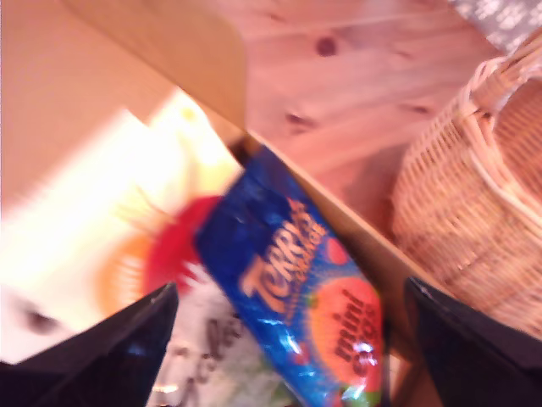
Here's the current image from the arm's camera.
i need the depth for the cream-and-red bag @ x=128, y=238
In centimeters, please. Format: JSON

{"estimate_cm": 18.4}

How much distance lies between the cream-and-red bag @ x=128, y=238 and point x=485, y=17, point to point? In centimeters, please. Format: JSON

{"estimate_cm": 68.6}

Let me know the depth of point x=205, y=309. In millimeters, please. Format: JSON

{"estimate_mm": 195}

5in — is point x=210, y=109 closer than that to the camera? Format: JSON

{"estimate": false}

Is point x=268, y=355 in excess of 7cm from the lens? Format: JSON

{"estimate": true}

